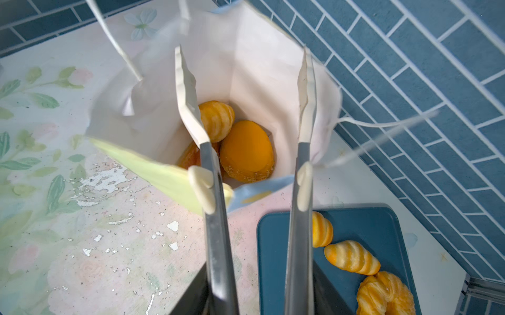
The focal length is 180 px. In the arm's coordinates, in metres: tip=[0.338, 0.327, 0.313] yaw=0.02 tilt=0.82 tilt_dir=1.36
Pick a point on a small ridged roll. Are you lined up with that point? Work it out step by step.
Small ridged roll: at (346, 254)
Going straight down, the gripper lands at: (255, 266)
Gap right in the picture ~ 0.258 m
Gap up in the picture ~ -0.031 m, ignoring height (the point only appears above the landing spot because of the viewpoint)
Picture right, in the arm's axes = (cos(yaw), sin(yaw)) = (cos(0.02), sin(0.02)) = (1.000, 0.020)
Picture up, in the arm's axes = (-sin(yaw), cos(yaw)) = (-0.020, 1.000)
Move = gap right * picture right + gap up * picture up = 0.258 * (1.000, 0.020) + (-0.031) * (-0.020, 1.000) = (0.259, -0.026) m
Goal = tip + move = (0.338, 0.327) + (0.259, -0.026) = (0.597, 0.301) m
Length of the move = sqrt(0.259**2 + (-0.026)**2) = 0.260 m
Lined up (within 0.02 m)? 0.260 >= 0.02, so no
